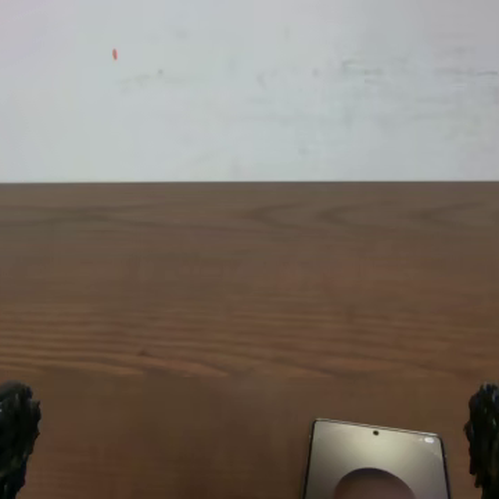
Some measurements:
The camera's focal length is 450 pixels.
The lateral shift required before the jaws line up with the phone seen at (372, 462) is 6.6 cm to the right.
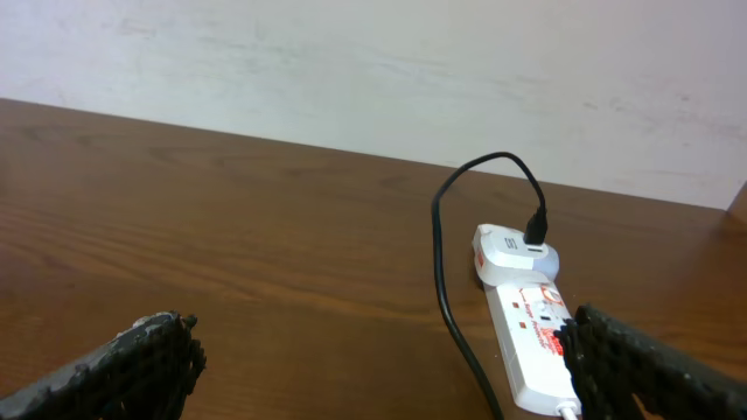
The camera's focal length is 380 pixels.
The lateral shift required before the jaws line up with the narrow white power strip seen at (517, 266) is 13.2 cm to the right.
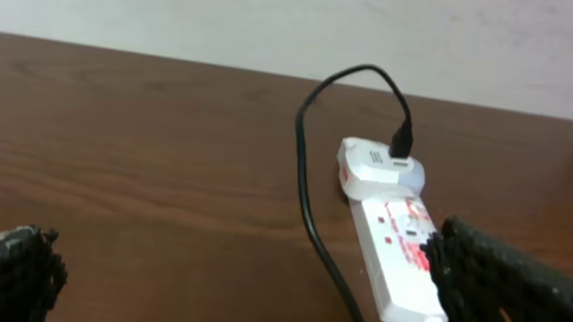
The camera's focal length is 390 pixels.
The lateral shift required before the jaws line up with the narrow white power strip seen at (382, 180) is 13.2 cm to the right.
